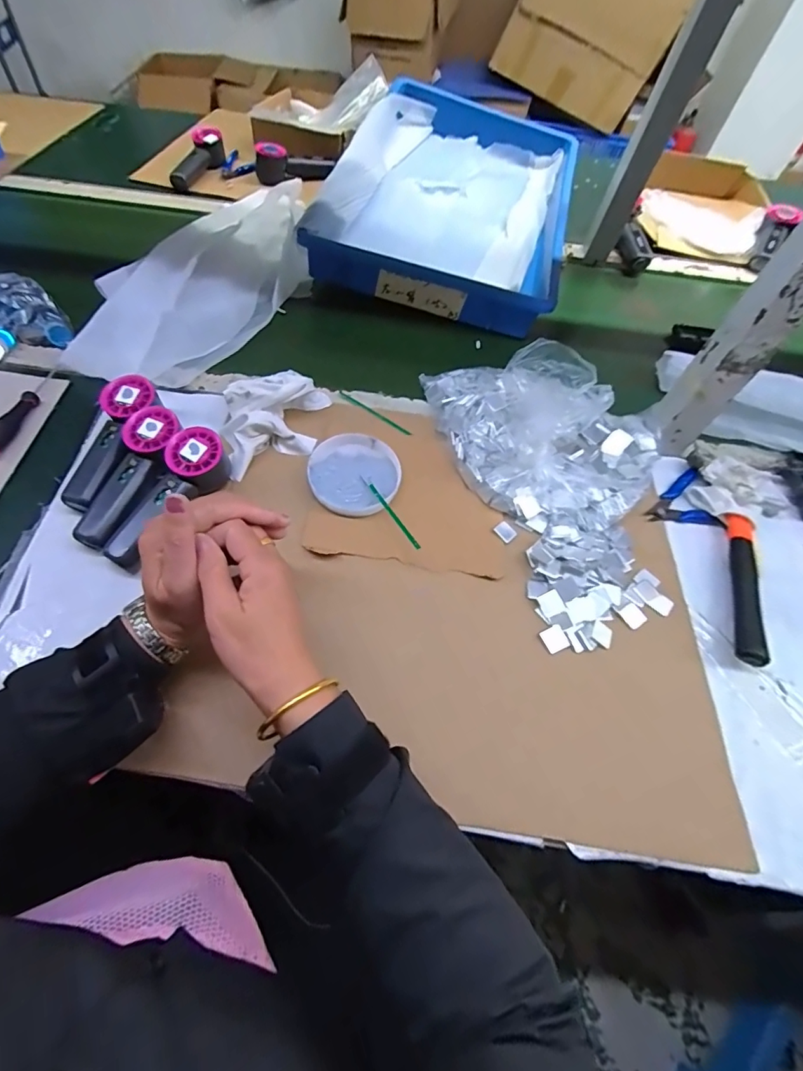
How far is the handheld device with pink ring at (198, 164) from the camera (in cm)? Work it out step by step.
Edges: (216, 127), (182, 194)
Real size: about 14.6 cm
Size in the image = sqrt((216 - 182)^2 + (194 - 127)^2) = 75 px
Focal length: about 490 px
Distance from the camera = focal length * real size / size in the image = 490 * 14.6 / 75 = 95.4 cm
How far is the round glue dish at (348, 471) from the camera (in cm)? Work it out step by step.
Edges: (307, 476), (401, 476)
Real size: about 10.5 cm
Size in the image = 401 - 307 = 94 px
Distance from the camera = focal length * real size / size in the image = 490 * 10.5 / 94 = 54.7 cm
